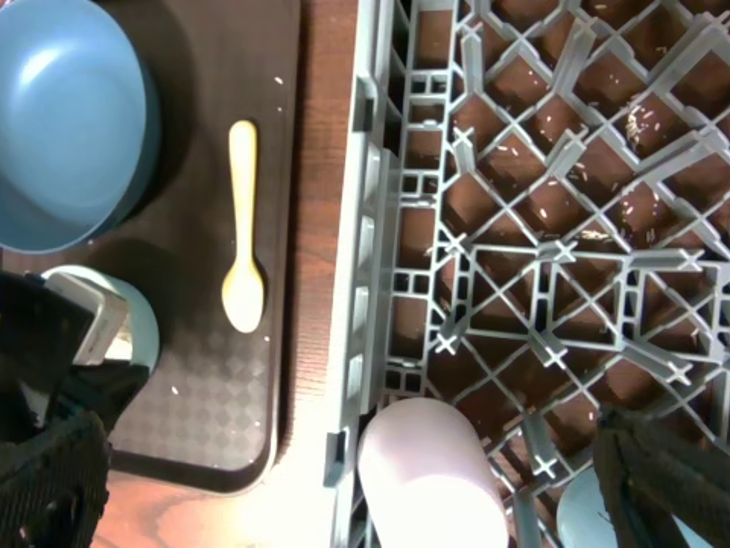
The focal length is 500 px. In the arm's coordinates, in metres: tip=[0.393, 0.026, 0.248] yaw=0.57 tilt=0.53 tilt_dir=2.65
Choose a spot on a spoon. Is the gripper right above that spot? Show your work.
Spoon: pixel (242, 291)
Where the gripper would land: (440, 336)
Offset right in the image ≈ -0.149 m
Offset up in the image ≈ 0.028 m
Image right, in the arm's axes = (cos(yaw), sin(yaw)) = (cos(0.57), sin(0.57)) = (0.842, 0.540)
Image up, in the arm's axes = (-sin(yaw), cos(yaw)) = (-0.540, 0.842)
Move = offset right · image right + offset up · image up = -0.149 · (0.842, 0.540) + 0.028 · (-0.540, 0.842) = (-0.141, -0.057) m
Target = tip + move = (0.393, 0.026) + (-0.141, -0.057) = (0.252, -0.031) m
Distance to move = √((-0.141)² + (-0.057)²) = 0.152 m
Lined up (within 0.02 m)? 0.152 ≥ 0.02, so no
